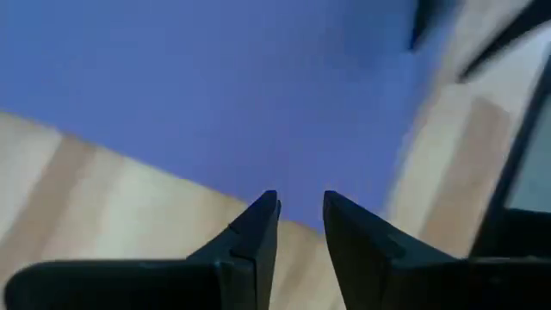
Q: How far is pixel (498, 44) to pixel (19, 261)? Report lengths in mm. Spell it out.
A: three hundred seventeen millimetres
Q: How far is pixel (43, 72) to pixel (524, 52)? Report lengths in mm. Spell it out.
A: three hundred seventy-seven millimetres
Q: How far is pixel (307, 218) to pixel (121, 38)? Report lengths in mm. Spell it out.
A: one hundred seventy-nine millimetres
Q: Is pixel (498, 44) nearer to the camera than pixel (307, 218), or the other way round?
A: pixel (498, 44)
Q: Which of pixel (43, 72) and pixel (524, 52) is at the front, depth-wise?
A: pixel (43, 72)
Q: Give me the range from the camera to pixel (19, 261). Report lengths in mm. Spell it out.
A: one hundred seventy-five millimetres
